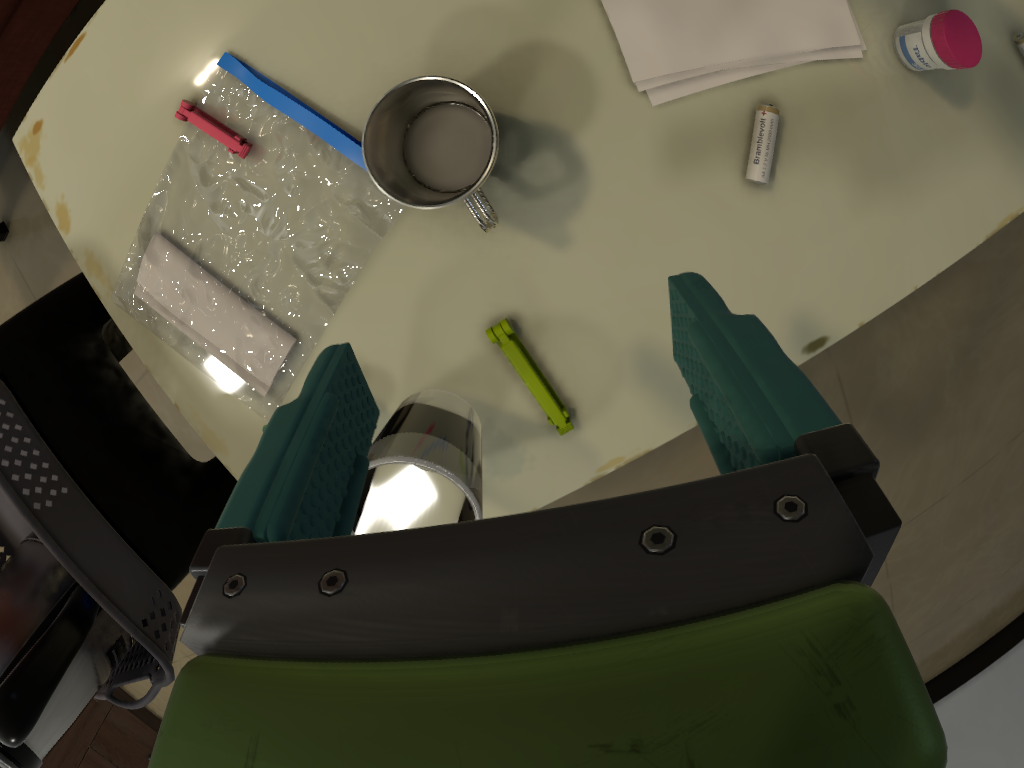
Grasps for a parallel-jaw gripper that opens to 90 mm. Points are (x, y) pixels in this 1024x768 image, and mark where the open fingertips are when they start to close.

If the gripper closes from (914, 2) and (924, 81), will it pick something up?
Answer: Yes

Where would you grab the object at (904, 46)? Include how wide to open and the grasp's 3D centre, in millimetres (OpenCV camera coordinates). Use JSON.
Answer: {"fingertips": [[917, 1], [946, 86]], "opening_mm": 60, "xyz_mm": [272, -220, 202]}

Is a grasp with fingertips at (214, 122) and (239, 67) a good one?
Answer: No

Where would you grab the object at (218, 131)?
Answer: [[206, 148], [229, 106]]

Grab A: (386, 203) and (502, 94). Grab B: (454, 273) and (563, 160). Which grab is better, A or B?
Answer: A

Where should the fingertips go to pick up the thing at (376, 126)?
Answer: [[418, 222], [463, 67]]

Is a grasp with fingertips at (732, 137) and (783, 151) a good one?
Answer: Yes

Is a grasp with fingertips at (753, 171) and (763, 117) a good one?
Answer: No

